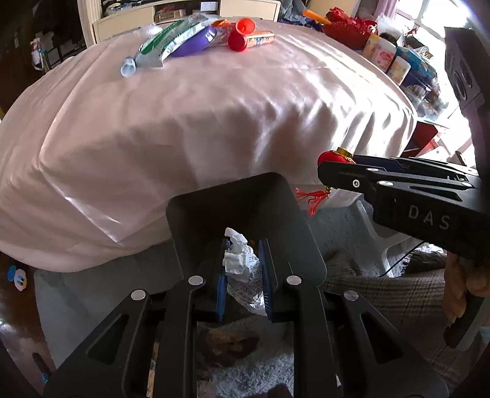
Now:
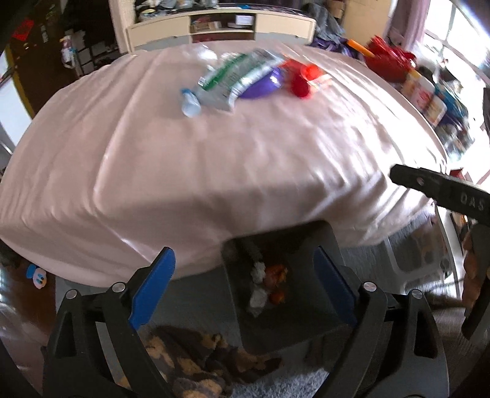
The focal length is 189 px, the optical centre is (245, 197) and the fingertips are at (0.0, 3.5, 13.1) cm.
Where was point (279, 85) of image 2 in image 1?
[215, 42]
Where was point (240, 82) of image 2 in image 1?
[173, 42]
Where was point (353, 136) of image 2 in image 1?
[290, 74]
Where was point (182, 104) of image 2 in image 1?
[121, 67]
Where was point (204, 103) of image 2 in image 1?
[141, 65]
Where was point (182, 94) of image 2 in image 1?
[123, 61]
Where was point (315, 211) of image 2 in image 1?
[257, 155]
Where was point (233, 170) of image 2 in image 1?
[151, 105]
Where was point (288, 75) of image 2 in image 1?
[226, 34]
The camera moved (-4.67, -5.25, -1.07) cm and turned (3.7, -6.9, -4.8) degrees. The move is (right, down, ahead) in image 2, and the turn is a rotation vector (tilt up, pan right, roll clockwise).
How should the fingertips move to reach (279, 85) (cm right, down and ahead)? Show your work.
In image 1: (215, 42)
Lens distortion: too large to triangulate
Depth by eye ≈ 21.2 cm
Right of the camera ≈ 4.5 cm
Down from the camera ≈ -14.5 cm
From the fingertips = (right, down, depth) - fingertips = (4.5, -14.5, 21.2) - (0.0, 3.5, 13.1) = (4.5, -18.0, 8.1) cm
Would closing now pinch that exact spot? no
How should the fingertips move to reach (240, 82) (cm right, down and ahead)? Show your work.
In image 1: (173, 42)
Lens distortion: too large to triangulate
Depth by eye ≈ 19.3 cm
Right of the camera ≈ -0.6 cm
Down from the camera ≈ -13.4 cm
From the fingertips = (right, down, depth) - fingertips = (-0.6, -13.4, 19.3) - (0.0, 3.5, 13.1) = (-0.6, -16.9, 6.2) cm
Would closing now pinch that exact spot? no
